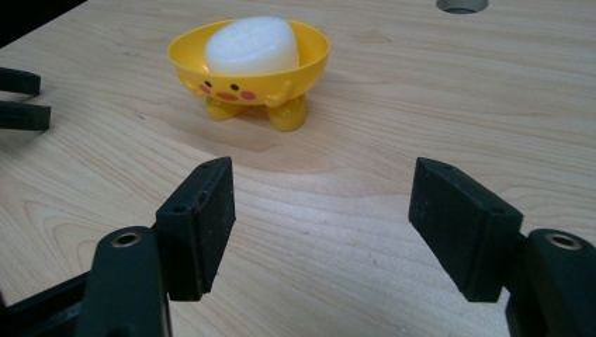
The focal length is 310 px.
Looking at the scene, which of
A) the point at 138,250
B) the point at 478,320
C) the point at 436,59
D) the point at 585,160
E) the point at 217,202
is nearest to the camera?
the point at 138,250

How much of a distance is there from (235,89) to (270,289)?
127 millimetres

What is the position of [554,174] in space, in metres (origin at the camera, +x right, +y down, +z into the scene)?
(0.153, 0.004, 0.180)

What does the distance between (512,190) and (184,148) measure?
22.7 centimetres

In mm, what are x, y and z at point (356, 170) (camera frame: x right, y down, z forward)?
(39, 2, 204)

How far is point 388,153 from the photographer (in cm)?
20.8

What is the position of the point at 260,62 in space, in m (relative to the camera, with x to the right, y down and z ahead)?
(-0.024, -0.068, 0.197)

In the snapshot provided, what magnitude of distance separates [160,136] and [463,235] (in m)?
0.24

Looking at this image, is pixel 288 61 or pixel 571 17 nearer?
pixel 288 61

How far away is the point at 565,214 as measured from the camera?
16.5 centimetres

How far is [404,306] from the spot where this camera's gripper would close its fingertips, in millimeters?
84

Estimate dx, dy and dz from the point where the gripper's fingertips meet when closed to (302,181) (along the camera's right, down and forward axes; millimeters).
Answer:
(-5, 3, 93)

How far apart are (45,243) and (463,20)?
15.65 inches

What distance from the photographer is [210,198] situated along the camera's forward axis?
0.08 m

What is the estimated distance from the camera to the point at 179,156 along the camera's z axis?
0.24 m

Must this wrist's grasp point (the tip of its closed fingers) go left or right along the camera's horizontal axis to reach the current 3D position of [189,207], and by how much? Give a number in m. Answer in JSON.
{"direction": "left", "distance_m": 0.034}

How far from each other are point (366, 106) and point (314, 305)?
154 mm

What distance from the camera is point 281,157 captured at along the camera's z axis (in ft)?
0.72

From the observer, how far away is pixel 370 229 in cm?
17.7

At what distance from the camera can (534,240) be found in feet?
0.21

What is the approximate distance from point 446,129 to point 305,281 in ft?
0.47

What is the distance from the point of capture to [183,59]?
236mm

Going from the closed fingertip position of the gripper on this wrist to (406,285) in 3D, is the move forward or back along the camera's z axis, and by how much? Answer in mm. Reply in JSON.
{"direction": "forward", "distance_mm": 43}

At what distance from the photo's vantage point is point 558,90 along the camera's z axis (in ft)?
0.73

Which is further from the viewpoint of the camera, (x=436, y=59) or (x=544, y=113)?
(x=436, y=59)

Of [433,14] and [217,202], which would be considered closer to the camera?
[217,202]

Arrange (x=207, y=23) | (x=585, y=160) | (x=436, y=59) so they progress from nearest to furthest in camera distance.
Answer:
1. (x=585, y=160)
2. (x=436, y=59)
3. (x=207, y=23)
